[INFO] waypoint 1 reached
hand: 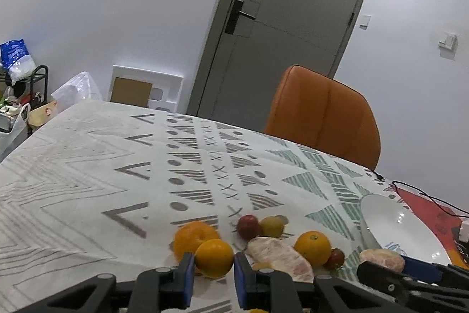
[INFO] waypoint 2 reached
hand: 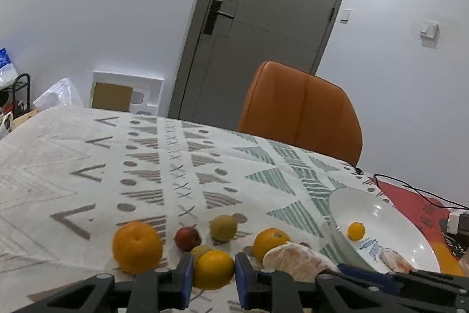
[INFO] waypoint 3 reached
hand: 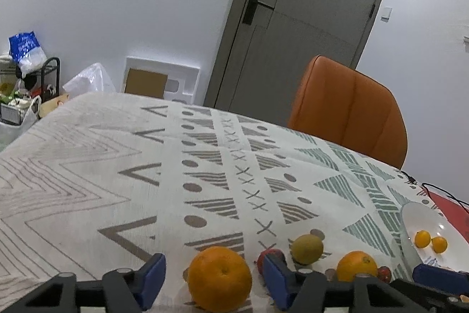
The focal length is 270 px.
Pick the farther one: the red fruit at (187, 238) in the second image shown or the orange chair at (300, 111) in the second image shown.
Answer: orange chair
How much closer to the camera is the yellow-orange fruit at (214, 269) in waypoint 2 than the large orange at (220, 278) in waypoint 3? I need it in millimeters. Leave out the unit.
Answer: 21
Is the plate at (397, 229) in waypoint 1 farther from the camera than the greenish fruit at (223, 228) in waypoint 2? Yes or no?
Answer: Yes
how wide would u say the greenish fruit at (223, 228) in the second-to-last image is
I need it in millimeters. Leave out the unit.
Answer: 27
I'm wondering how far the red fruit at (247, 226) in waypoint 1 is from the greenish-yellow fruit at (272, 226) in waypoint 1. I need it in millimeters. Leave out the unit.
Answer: 27
